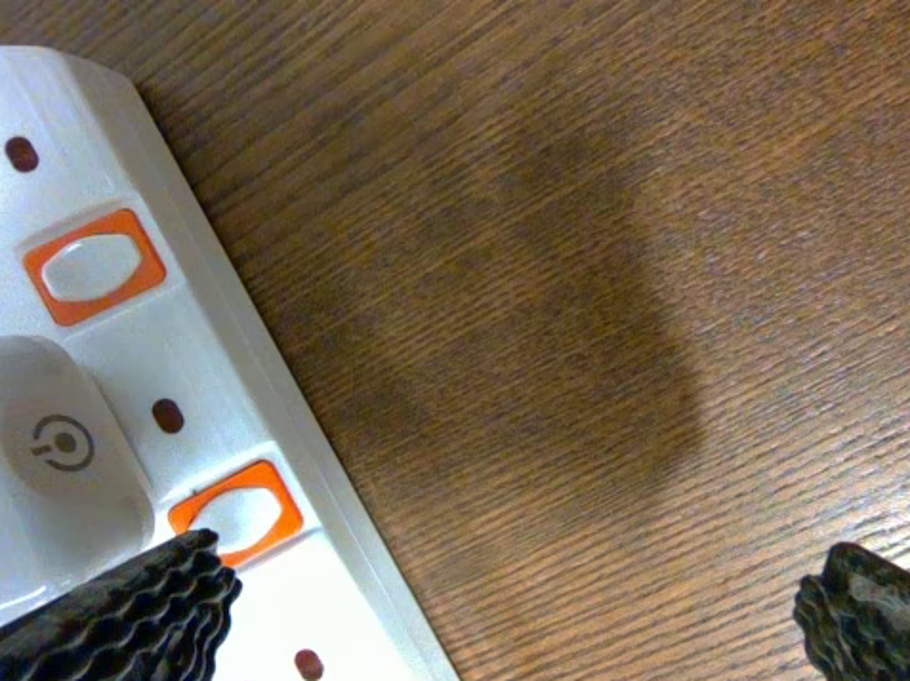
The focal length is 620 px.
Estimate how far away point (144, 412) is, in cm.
11.6
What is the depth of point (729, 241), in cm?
12.2
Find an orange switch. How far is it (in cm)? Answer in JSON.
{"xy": [227, 508], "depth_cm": 11.8}
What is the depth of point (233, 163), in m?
0.134
